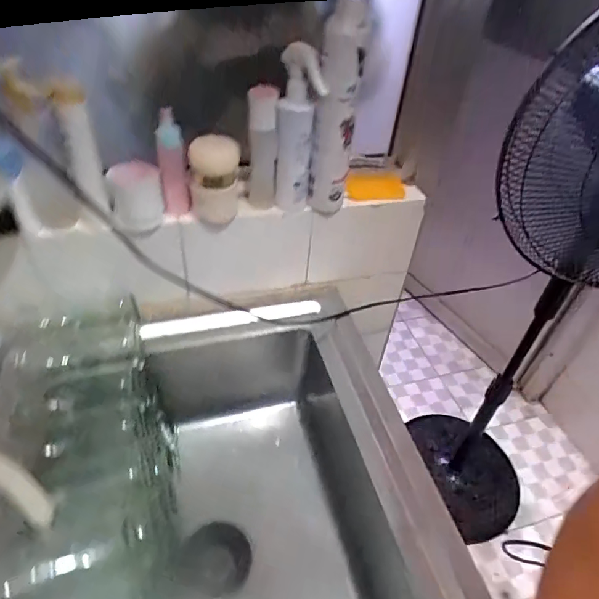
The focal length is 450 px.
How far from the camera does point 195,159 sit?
61.1 centimetres

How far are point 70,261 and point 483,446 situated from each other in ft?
4.296

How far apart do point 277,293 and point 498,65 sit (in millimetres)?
456

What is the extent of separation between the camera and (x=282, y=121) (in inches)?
24.56

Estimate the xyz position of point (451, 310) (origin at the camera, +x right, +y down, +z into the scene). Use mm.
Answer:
(597, 45, 1764)

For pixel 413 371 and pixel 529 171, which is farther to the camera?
pixel 413 371

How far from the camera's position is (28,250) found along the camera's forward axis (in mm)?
599

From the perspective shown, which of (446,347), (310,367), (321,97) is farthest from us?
(446,347)

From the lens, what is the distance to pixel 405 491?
0.553 metres

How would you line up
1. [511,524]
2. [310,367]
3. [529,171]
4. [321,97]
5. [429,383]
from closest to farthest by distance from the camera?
1. [529,171]
2. [321,97]
3. [310,367]
4. [511,524]
5. [429,383]

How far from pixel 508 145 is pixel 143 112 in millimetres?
487

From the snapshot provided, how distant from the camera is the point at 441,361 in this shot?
5.843ft

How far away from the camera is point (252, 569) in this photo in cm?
67.3

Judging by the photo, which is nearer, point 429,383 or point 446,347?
point 429,383

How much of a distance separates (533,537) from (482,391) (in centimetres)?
46.6

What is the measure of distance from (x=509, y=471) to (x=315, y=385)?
3.024 feet

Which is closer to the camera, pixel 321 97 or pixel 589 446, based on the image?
pixel 321 97

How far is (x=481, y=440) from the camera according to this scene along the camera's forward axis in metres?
1.422

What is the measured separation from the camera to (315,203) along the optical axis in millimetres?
711

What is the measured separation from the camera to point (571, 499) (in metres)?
1.338

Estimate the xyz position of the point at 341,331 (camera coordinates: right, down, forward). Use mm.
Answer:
(70, 53, 747)

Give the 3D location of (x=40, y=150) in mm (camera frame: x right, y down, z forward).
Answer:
(-318, -183, 550)

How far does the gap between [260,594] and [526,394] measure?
4.183 ft
